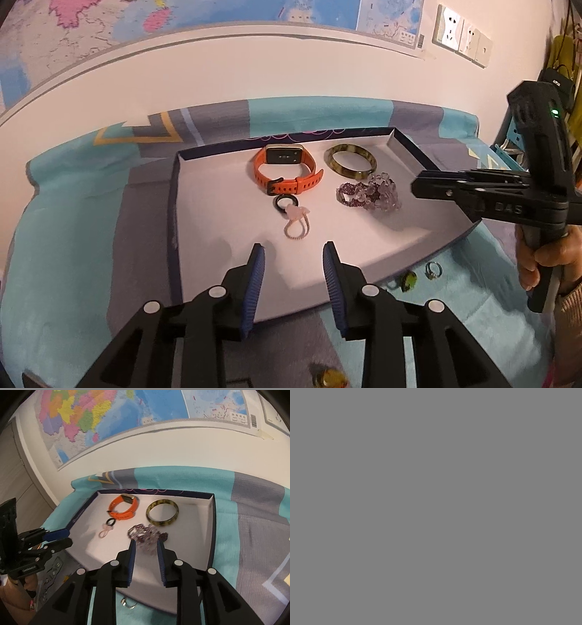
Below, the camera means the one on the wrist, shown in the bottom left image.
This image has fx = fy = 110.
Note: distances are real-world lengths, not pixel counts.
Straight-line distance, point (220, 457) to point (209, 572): 22.8 centimeters.
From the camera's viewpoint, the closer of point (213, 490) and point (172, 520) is point (172, 520).
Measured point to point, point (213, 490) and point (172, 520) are 13.1 centimeters apart.
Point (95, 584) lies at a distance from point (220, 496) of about 26.5 centimeters.
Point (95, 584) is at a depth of 6.4 centimeters.
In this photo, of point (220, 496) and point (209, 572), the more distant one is point (220, 496).
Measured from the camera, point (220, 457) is 17.3 centimeters away.
